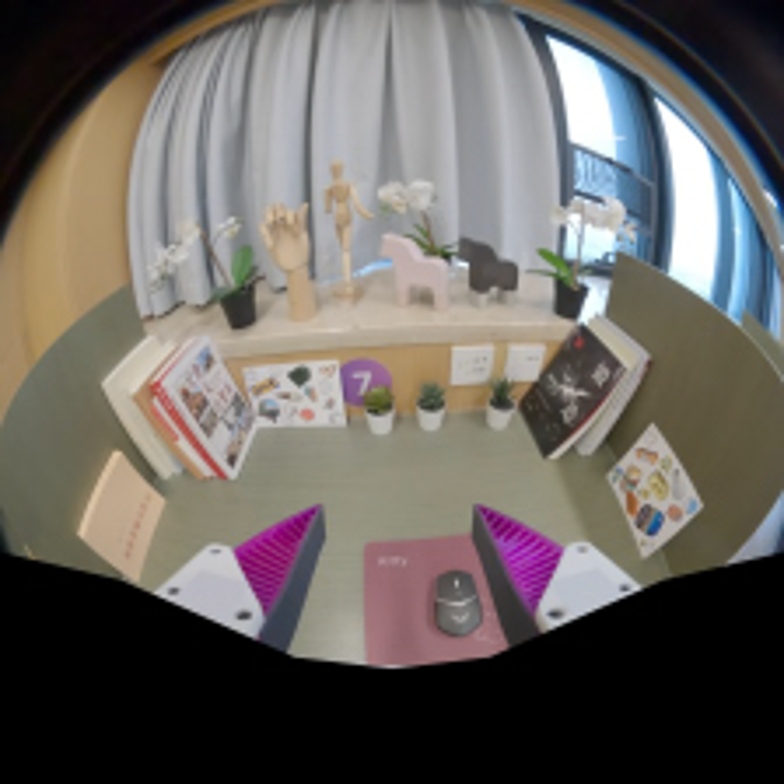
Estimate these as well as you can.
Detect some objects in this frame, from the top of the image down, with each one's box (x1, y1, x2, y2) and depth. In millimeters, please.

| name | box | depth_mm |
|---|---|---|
| wooden mannequin figure | [326, 161, 374, 301] | 551 |
| white potted orchid | [378, 178, 455, 262] | 552 |
| white potted orchid | [528, 196, 637, 318] | 473 |
| wooden mannequin figure | [259, 203, 315, 322] | 504 |
| white potted orchid | [147, 217, 259, 329] | 556 |
| pink animal figurine | [378, 234, 448, 312] | 582 |
| black animal figurine | [458, 238, 518, 308] | 580 |
| book | [574, 315, 651, 455] | 420 |
| book | [518, 326, 626, 458] | 551 |
| book | [150, 336, 256, 480] | 488 |
| purple round sign | [340, 360, 392, 406] | 623 |
| book | [242, 360, 346, 427] | 630 |
| small potted plant | [486, 378, 514, 430] | 599 |
| small potted plant | [416, 382, 444, 430] | 613 |
| small potted plant | [364, 385, 396, 434] | 618 |
| pink mouse pad | [364, 536, 508, 665] | 397 |
| black computer mouse | [434, 570, 483, 637] | 311 |

